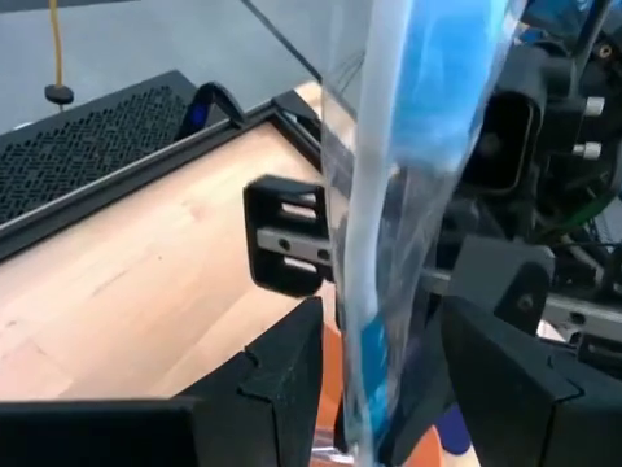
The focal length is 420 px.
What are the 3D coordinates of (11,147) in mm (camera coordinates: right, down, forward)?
(-477, -138, 703)

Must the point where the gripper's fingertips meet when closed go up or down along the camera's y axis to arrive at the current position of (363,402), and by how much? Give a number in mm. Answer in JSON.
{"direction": "down", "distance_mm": 18}

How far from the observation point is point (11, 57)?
150.3 centimetres

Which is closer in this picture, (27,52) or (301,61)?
(27,52)

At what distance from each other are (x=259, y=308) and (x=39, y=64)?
156.6 centimetres

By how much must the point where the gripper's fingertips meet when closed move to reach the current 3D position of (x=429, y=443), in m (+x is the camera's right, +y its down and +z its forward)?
(0.093, 0.176, 0.273)

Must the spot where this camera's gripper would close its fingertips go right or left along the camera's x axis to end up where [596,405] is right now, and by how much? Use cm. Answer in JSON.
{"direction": "right", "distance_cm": 2.0}

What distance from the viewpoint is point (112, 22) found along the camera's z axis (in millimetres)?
1879

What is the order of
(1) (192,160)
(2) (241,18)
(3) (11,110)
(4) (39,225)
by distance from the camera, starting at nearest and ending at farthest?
(4) (39,225), (1) (192,160), (3) (11,110), (2) (241,18)

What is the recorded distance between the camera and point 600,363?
0.509 feet

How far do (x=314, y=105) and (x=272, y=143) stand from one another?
0.12 m

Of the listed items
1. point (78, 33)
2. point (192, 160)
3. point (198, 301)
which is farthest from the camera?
point (78, 33)

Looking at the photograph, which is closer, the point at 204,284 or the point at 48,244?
the point at 48,244

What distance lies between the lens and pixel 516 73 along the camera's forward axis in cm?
14.3

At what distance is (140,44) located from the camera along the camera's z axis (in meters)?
1.91

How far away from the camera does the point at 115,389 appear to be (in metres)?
0.35

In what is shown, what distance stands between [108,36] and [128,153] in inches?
52.12

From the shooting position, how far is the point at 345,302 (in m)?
0.08

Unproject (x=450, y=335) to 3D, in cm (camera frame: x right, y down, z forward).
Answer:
(3.3, 2.4, 9.5)

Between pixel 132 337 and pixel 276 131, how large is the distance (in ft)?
1.23

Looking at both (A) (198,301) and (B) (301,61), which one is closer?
(A) (198,301)

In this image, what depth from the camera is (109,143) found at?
2.624 feet

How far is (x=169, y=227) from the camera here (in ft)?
1.51

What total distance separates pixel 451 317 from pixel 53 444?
0.08m

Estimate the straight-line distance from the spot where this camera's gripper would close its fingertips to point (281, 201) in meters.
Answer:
0.09

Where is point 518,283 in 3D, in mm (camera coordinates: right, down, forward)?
(69, 16, 133)

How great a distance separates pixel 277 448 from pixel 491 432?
0.04 m
